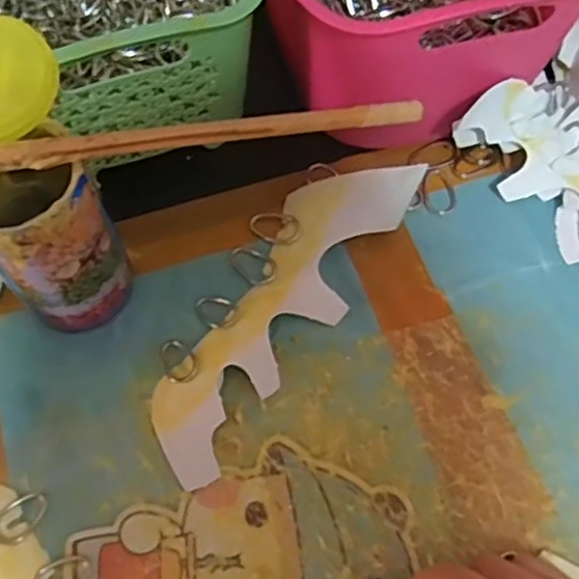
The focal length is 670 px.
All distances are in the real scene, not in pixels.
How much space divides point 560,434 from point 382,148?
0.687 feet

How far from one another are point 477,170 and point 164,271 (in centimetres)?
21.6

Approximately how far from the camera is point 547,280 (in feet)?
1.355

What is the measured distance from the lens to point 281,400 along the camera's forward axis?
37.8cm

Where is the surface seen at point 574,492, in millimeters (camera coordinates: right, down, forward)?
(152, 108, 361)

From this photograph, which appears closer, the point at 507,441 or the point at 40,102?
the point at 40,102

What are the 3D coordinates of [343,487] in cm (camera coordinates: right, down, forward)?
(2.9, 10.6, 36.0)

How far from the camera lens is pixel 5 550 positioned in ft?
1.118

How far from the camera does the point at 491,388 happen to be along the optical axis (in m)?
0.384

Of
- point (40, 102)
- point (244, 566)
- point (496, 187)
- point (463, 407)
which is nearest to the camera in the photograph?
point (40, 102)

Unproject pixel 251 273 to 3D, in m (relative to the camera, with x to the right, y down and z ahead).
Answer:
(-0.023, -0.010, 0.412)

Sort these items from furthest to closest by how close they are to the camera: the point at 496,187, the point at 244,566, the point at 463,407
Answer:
1. the point at 496,187
2. the point at 463,407
3. the point at 244,566

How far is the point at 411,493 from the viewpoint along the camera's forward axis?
1.176ft

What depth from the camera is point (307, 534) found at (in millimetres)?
349

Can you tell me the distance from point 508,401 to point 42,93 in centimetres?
29.1

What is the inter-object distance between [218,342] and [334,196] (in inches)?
4.61

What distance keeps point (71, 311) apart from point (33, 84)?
0.123 m

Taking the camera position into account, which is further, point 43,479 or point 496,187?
point 496,187

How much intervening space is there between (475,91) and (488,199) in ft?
0.225

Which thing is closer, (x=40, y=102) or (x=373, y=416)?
(x=40, y=102)

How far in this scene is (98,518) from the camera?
13.83 inches

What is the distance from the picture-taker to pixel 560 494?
1.183 ft

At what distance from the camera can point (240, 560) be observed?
34.3 centimetres
